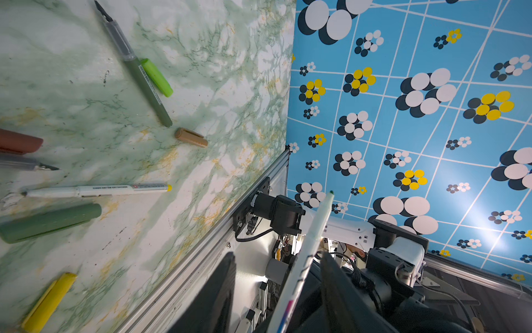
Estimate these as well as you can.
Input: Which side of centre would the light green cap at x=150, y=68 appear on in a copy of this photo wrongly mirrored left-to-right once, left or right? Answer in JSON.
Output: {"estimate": "right"}
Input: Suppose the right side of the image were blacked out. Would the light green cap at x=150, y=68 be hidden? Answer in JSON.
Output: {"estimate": "no"}
